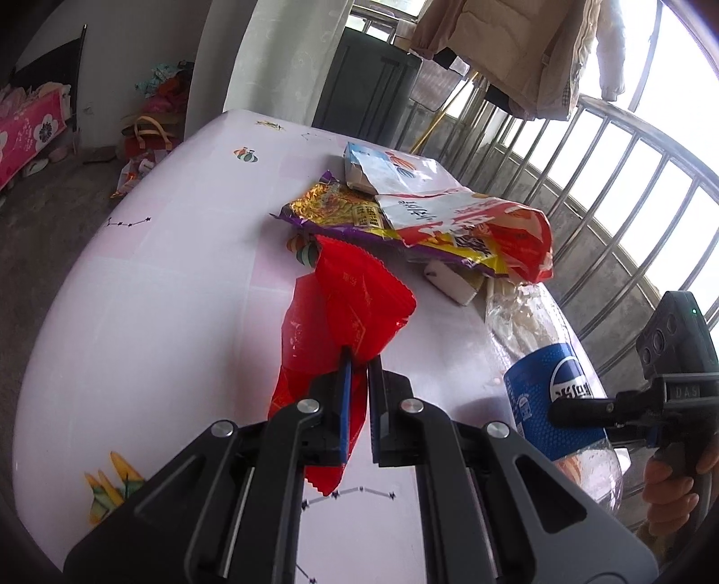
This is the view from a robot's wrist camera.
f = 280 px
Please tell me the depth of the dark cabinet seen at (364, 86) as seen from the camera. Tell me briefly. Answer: Roughly 83.7 centimetres from the viewpoint.
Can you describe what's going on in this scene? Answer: A black gripper is holding a crumpled red wrapper over a pale, patterned table. Colourful packets and other items lie further back on the table, and a second gripper is on the right with a hand near it. Metal railings and hanging clothes are at the right, and a room with a pink-covered bed is at the left.
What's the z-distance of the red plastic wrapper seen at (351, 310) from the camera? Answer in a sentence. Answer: It's roughly 11.0 centimetres from the lens.
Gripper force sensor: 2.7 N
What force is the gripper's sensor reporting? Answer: The gripper's force sensor reads 2.7 N.
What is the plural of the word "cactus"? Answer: Cacti or cactuses
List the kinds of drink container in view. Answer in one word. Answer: Bottle
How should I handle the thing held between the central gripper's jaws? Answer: Keep a light but steady grip on it, as it is thin and flexible and could slip or tear.
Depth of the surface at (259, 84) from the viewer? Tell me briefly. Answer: Close to 66.7 centimetres.
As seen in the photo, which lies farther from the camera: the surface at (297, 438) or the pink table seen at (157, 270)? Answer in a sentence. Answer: The pink table seen at (157, 270), it's more distant.
